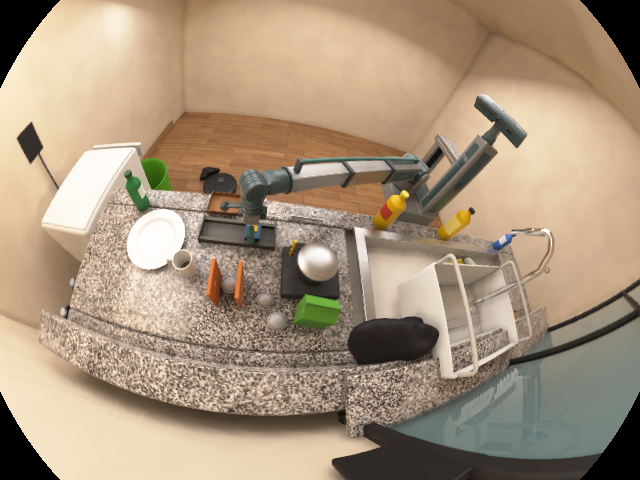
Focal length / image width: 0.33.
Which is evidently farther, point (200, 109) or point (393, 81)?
point (200, 109)

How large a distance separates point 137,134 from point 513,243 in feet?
13.46

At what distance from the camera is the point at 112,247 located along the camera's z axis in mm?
558

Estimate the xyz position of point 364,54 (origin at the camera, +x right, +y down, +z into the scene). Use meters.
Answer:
(0.569, -2.372, 1.960)

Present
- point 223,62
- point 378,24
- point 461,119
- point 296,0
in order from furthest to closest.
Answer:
point 461,119 > point 223,62 > point 378,24 > point 296,0

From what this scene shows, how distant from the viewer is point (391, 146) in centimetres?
331.0

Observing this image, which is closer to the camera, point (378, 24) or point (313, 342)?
point (313, 342)

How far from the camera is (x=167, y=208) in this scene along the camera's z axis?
72.4 cm

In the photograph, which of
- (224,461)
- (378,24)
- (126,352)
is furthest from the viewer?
(378,24)

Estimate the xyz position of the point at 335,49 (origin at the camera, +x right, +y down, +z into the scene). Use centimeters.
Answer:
(19.4, -238.2, 191.3)

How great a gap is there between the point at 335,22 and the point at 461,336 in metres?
3.18

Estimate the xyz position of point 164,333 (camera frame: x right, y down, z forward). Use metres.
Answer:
(-0.495, 0.298, 0.507)

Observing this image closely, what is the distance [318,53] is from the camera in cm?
196.1

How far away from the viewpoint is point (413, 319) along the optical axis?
2.111 ft

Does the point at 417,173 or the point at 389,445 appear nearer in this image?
the point at 389,445

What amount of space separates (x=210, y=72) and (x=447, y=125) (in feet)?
11.45

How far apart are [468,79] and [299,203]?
10.083 feet

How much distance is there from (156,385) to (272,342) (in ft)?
1.25

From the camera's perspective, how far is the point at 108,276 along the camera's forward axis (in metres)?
0.51

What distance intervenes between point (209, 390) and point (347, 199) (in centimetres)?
217.8

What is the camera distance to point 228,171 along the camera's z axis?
205.2 centimetres

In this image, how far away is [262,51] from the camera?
1869mm

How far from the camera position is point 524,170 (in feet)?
4.59
